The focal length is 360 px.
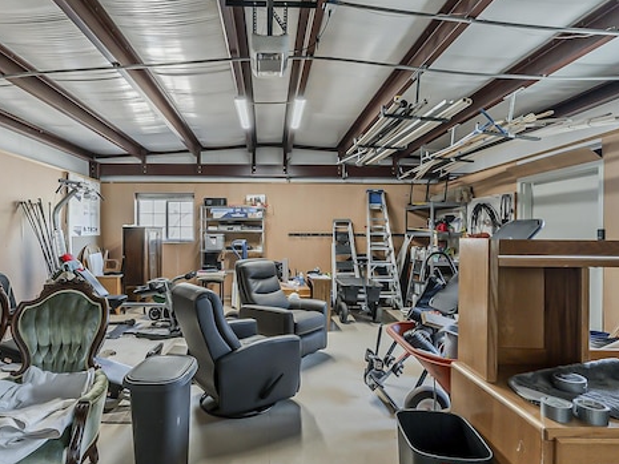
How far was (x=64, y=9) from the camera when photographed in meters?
2.24

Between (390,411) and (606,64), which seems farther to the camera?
(606,64)

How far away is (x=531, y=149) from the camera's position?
4.98 meters

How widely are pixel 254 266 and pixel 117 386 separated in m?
1.96

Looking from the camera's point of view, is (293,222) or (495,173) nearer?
(495,173)

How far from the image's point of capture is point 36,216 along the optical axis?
4.60m

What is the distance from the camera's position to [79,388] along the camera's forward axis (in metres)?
1.89

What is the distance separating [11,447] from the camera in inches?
56.3

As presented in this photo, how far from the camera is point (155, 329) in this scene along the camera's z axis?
15.9 feet

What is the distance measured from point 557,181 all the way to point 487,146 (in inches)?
38.7

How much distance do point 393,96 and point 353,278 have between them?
319cm

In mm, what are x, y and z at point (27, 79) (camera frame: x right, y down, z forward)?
(-2791, -1509, 3266)

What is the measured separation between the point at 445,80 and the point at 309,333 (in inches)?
118

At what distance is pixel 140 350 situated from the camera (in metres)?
4.04

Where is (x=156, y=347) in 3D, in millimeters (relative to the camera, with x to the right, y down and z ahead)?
(-1756, 1320, 3913)

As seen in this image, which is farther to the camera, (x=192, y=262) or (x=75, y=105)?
(x=192, y=262)

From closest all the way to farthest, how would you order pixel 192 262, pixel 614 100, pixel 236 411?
1. pixel 236 411
2. pixel 614 100
3. pixel 192 262

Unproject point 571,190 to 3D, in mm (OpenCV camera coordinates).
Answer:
(3029, -480, 4582)

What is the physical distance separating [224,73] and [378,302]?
4341mm

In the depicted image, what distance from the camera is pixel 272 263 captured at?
14.9 ft

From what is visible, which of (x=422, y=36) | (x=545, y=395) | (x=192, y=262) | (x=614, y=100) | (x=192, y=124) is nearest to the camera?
(x=545, y=395)

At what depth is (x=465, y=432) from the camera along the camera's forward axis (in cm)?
142

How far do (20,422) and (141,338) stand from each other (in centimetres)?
312
